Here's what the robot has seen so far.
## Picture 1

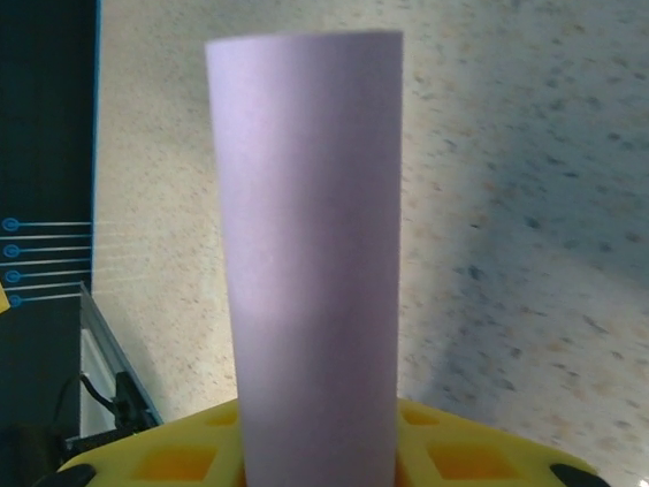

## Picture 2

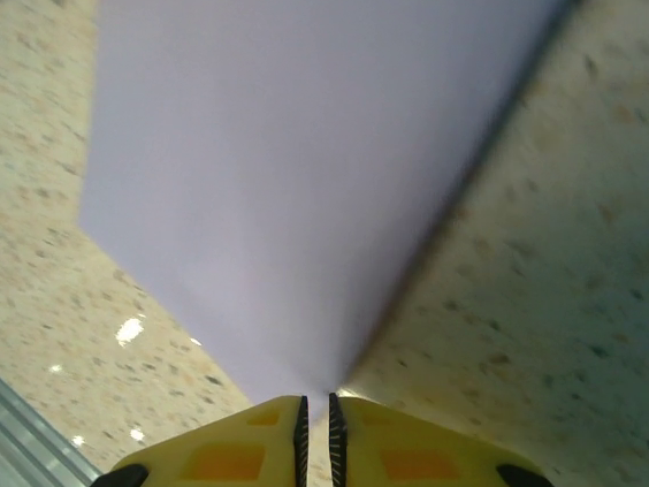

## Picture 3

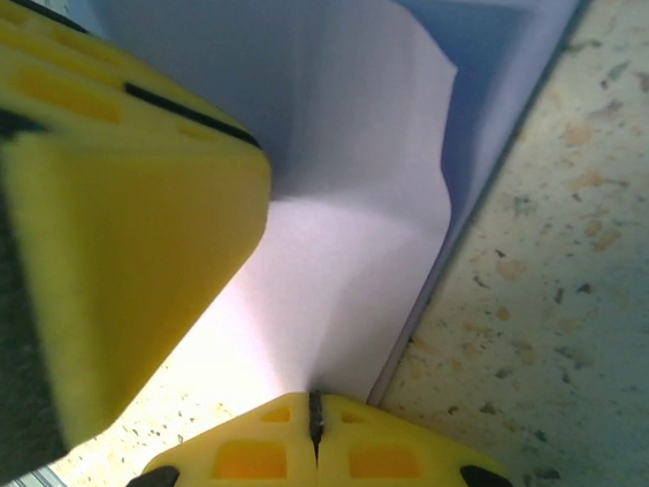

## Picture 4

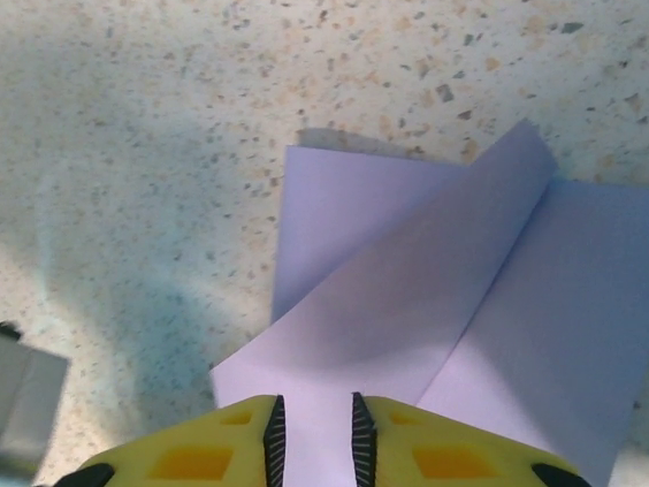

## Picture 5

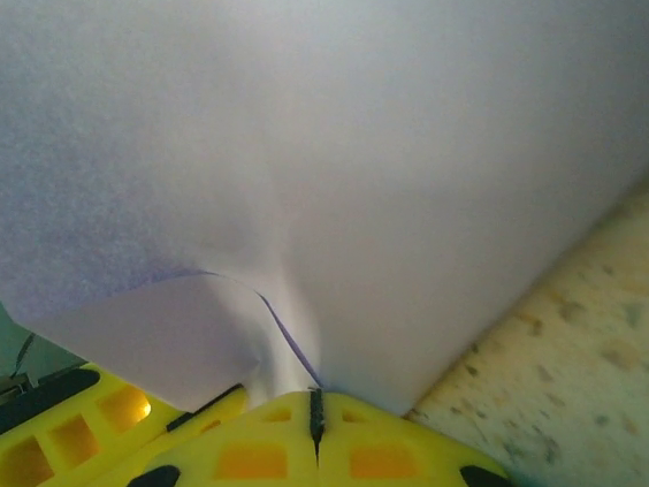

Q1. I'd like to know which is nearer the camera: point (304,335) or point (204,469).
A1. point (204,469)

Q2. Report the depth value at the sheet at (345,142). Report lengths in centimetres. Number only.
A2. 6.1

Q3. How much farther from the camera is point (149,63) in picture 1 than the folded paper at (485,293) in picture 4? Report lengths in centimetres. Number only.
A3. 28.6

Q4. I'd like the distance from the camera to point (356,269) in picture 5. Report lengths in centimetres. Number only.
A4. 6.8

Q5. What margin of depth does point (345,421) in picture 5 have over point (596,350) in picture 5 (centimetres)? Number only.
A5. 2.8

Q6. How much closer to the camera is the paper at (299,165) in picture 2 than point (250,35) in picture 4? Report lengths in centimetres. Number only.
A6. 5.3

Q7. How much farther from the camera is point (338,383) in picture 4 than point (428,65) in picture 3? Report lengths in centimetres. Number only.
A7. 7.3

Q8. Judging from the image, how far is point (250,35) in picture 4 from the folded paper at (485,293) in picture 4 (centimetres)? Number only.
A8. 10.7

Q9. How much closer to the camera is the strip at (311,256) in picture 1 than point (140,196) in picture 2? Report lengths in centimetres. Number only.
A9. 7.1

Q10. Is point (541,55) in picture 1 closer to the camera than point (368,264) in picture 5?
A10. No.

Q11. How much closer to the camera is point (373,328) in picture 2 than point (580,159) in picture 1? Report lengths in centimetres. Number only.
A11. 3.6

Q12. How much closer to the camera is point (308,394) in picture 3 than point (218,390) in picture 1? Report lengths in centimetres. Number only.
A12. 22.9

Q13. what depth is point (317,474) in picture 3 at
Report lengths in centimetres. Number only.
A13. 6.0

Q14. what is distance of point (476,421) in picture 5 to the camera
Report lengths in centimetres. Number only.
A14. 6.5

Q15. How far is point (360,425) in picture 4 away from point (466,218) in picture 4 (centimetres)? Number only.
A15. 5.4

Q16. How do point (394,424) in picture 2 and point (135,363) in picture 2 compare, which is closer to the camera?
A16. point (394,424) in picture 2

